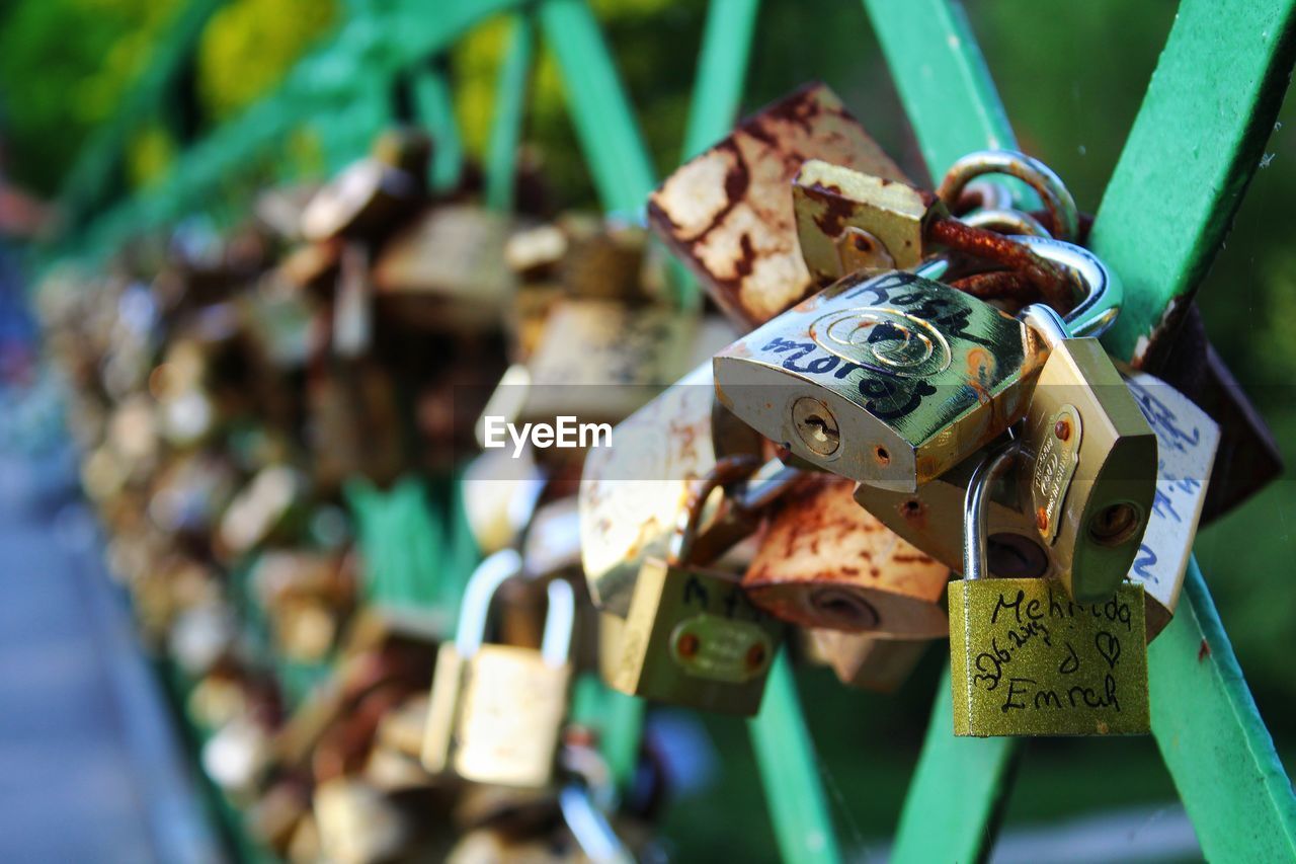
[INFO] the gold padlock at (1086, 462)-to-surface at (629, 540) depth gap: 3.8 inches
[INFO] the padlock at (883, 378)-to-surface at (723, 208) depth gap: 3.9 inches
[INFO] the surface at (793, 392) z distance from camera: 14.2 inches
[INFO] camera range to the surface at (1019, 608): 14.1 inches
